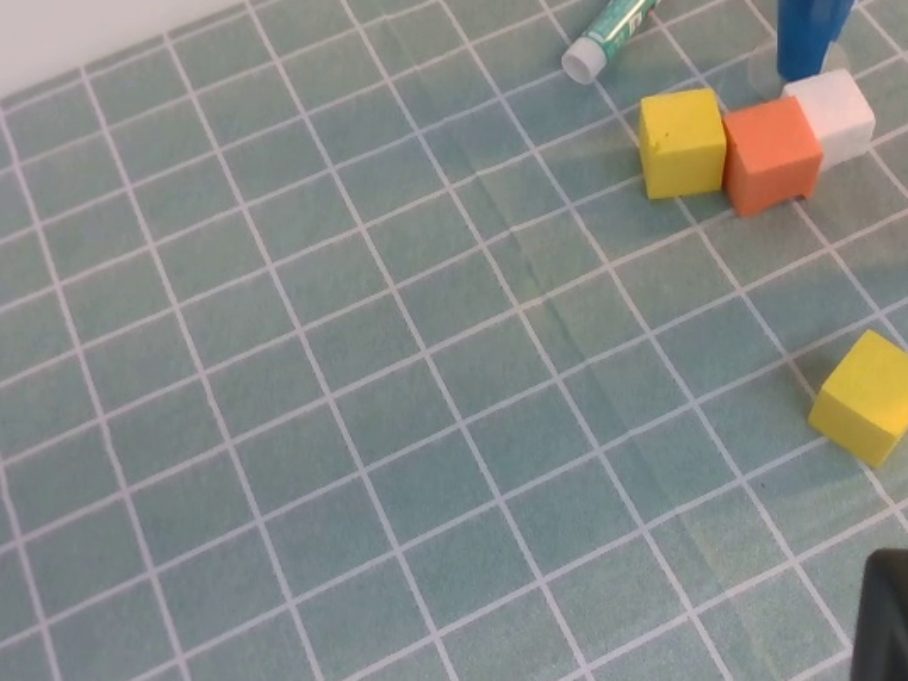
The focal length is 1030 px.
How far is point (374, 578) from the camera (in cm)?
43.1
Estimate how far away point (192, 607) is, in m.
0.43
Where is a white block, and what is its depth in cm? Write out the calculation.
Location: (835, 106)
Opposite edges: (813, 77), (856, 155)
Size in pixels = √((856 - 813)² + (155 - 77)²) = 89 px
Actual size ≈ 4.2 cm
Depth = focal length · actual size / size in pixels = 1030 · 4.2 / 89 = 48.6 cm
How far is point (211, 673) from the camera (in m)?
0.42
